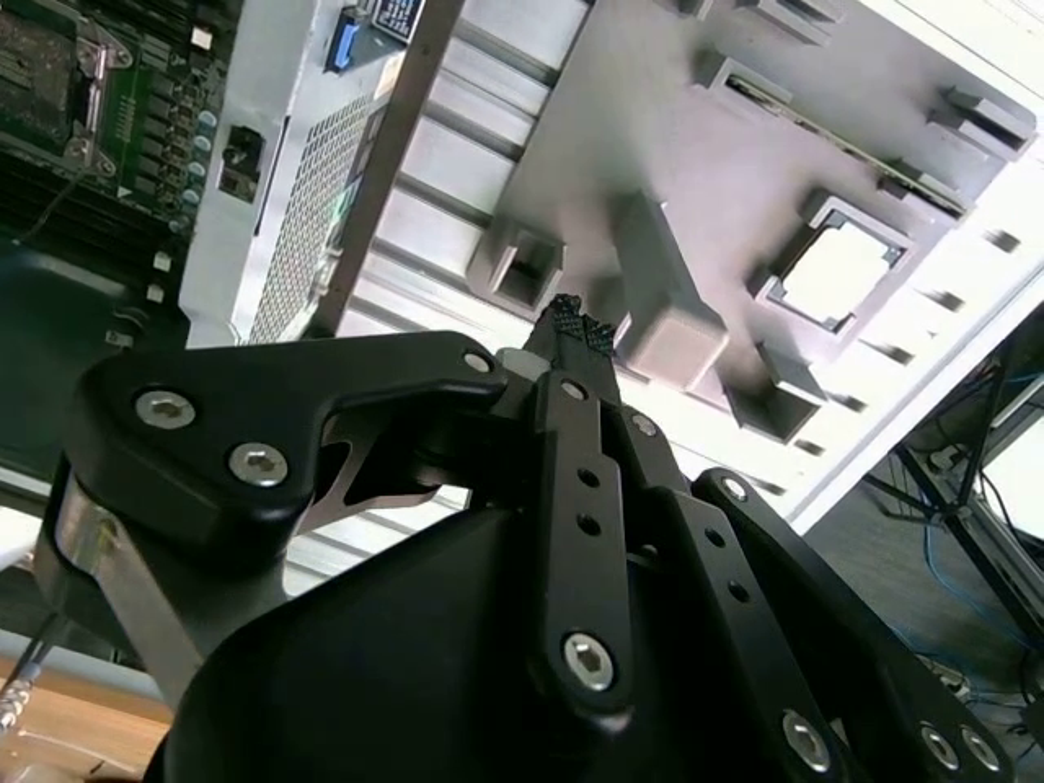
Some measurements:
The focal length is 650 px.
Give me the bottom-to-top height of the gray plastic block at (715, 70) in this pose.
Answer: 2.5 cm
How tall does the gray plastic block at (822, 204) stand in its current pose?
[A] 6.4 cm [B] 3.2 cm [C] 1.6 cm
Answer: C
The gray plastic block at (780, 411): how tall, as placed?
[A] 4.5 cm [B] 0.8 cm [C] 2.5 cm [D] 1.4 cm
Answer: A
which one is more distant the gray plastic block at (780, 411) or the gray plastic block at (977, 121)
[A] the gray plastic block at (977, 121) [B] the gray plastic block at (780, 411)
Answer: B
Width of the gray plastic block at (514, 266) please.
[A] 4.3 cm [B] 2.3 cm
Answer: A
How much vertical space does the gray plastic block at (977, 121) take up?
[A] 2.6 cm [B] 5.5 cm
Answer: A
